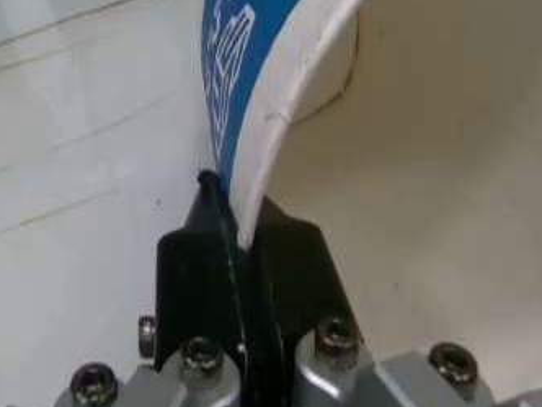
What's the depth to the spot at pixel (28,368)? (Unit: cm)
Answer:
Roughly 14.4 centimeters.
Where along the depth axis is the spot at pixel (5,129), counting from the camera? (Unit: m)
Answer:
Roughly 0.228 meters.
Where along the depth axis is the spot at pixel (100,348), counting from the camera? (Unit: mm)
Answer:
Roughly 148 millimeters.
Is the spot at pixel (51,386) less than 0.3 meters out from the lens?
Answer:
Yes.
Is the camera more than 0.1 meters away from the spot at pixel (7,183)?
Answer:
Yes.
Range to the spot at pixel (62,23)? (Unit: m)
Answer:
Roughly 0.292 meters.
